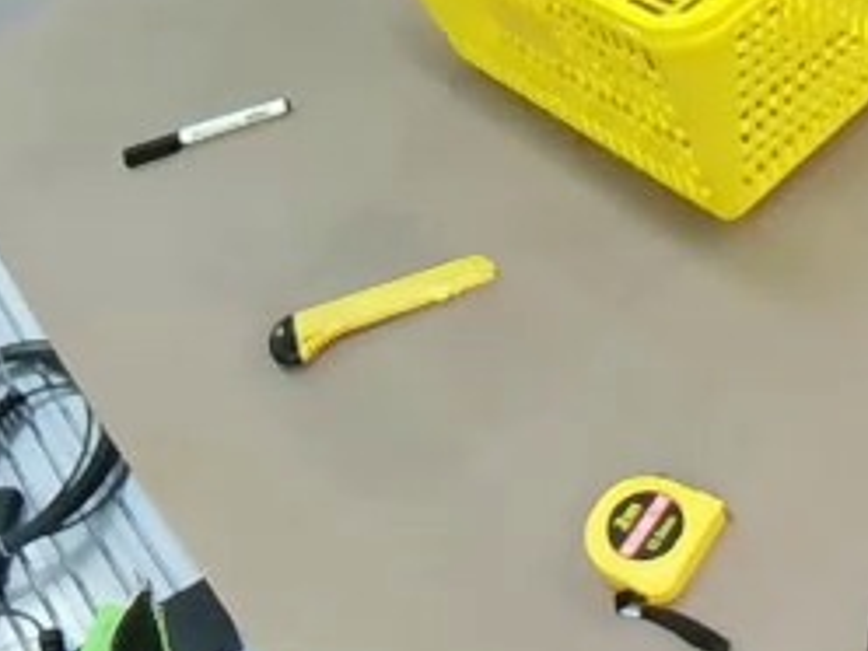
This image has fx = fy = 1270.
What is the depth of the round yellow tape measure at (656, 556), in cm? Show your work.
Real span ≈ 7.4 cm
Opposite edges: (654, 477), (658, 624)
Span in the image = √((658 - 654)² + (624 - 477)²) = 147 px
Distance = focal length × real span / span in the image = 1270 × 7.4 / 147 = 63.9 cm
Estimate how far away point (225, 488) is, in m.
0.72
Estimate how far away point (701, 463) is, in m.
0.65
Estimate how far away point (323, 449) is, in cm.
71.8
